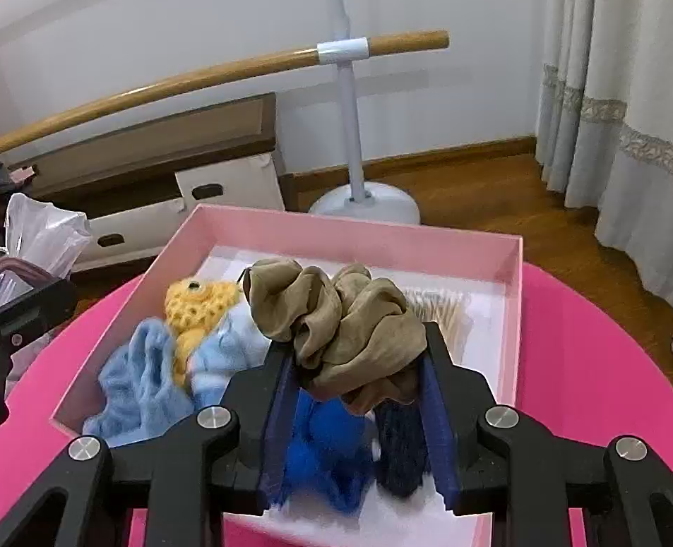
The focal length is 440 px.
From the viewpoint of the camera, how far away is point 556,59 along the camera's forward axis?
49.18 inches

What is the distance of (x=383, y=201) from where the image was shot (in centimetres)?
148.6

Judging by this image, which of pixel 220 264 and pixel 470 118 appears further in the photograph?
pixel 470 118

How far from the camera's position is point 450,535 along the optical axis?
0.709 ft

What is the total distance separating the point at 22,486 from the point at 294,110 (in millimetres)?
1447

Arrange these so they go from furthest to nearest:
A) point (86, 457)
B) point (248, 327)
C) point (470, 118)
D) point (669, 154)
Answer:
point (470, 118) → point (669, 154) → point (248, 327) → point (86, 457)

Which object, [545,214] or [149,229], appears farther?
[545,214]

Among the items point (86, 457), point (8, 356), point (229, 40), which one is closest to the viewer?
point (86, 457)

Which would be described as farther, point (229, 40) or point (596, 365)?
point (229, 40)

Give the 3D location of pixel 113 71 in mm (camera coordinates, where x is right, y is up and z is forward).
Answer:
(-798, 689, 1274)

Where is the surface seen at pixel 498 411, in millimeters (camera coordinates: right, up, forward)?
(32, -28, 80)

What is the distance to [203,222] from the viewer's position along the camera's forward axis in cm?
39.6

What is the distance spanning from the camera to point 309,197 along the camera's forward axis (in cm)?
169.3

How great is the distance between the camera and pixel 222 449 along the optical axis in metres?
0.077

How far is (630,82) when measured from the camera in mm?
959

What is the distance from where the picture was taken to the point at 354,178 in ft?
4.563

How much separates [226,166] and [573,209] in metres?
1.244

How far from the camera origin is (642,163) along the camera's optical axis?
38.21 inches

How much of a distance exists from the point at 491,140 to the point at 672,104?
0.929 m

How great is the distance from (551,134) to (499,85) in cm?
31.6

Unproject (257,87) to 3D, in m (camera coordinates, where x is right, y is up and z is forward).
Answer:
(-0.278, 0.636, 1.394)

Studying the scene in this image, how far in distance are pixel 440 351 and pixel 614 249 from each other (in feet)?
4.963

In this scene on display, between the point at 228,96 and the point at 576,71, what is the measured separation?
46.05 inches
